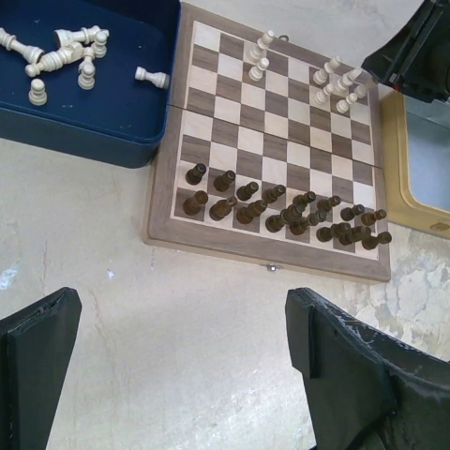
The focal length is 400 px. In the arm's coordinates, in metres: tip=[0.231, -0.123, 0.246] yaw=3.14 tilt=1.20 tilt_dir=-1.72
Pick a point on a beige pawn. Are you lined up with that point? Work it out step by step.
Beige pawn: pixel (2, 37)
Spot straight below the gripper: (103, 341)
Offset right in the image ≈ -0.122 m
Offset up in the image ≈ 0.273 m
Image right, in the arm's axes = (cos(yaw), sin(yaw)) = (cos(3.14), sin(3.14)) = (-1.000, 0.002)
Image up, in the arm's axes = (-sin(yaw), cos(yaw)) = (-0.002, -1.000)
Move = offset right · image right + offset up · image up = -0.122 · (-1.000, 0.002) + 0.273 · (-0.002, -1.000) = (0.121, -0.273) m
Target = tip + move = (0.231, -0.123) + (0.121, -0.273) = (0.352, -0.396) m
Distance to move = √(0.121² + (-0.273)²) = 0.299 m
Lined up (within 0.02 m)? 0.299 ≥ 0.02, so no
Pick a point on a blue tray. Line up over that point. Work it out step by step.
Blue tray: pixel (121, 119)
Spot straight below the gripper: (103, 341)
Offset right in the image ≈ -0.002 m
Offset up in the image ≈ 0.221 m
Image right, in the arm's axes = (cos(yaw), sin(yaw)) = (cos(3.14), sin(3.14)) = (-1.000, 0.002)
Image up, in the arm's axes = (-sin(yaw), cos(yaw)) = (-0.002, -1.000)
Move = offset right · image right + offset up · image up = -0.002 · (-1.000, 0.002) + 0.221 · (-0.002, -1.000) = (0.002, -0.221) m
Target = tip + move = (0.231, -0.123) + (0.002, -0.221) = (0.233, -0.344) m
Distance to move = √(0.002² + (-0.221)²) = 0.221 m
Lined up to begin with (within 0.02 m)? 0.221 ≥ 0.02, so no
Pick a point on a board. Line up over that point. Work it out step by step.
Board: pixel (247, 127)
Spot straight below the gripper: (103, 341)
Offset right in the image ≈ 0.133 m
Offset up in the image ≈ 0.229 m
Image right, in the arm's axes = (cos(yaw), sin(yaw)) = (cos(3.14), sin(3.14)) = (-1.000, 0.002)
Image up, in the arm's axes = (-sin(yaw), cos(yaw)) = (-0.002, -1.000)
Move = offset right · image right + offset up · image up = 0.133 · (-1.000, 0.002) + 0.229 · (-0.002, -1.000) = (-0.133, -0.229) m
Target = tip + move = (0.231, -0.123) + (-0.133, -0.229) = (0.098, -0.352) m
Distance to move = √((-0.133)² + (-0.229)²) = 0.265 m
Lined up to begin with (within 0.02 m)? 0.265 ≥ 0.02, so no
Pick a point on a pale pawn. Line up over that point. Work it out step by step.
Pale pawn: pixel (159, 79)
Spot straight below the gripper: (103, 341)
Offset right in the image ≈ 0.033 m
Offset up in the image ≈ 0.271 m
Image right, in the arm's axes = (cos(yaw), sin(yaw)) = (cos(3.14), sin(3.14)) = (-1.000, 0.002)
Image up, in the arm's axes = (-sin(yaw), cos(yaw)) = (-0.002, -1.000)
Move = offset right · image right + offset up · image up = 0.033 · (-1.000, 0.002) + 0.271 · (-0.002, -1.000) = (-0.034, -0.271) m
Target = tip + move = (0.231, -0.123) + (-0.034, -0.271) = (0.197, -0.394) m
Distance to move = √((-0.034)² + (-0.271)²) = 0.273 m
Lined up to begin with (within 0.02 m)? 0.273 ≥ 0.02, so no
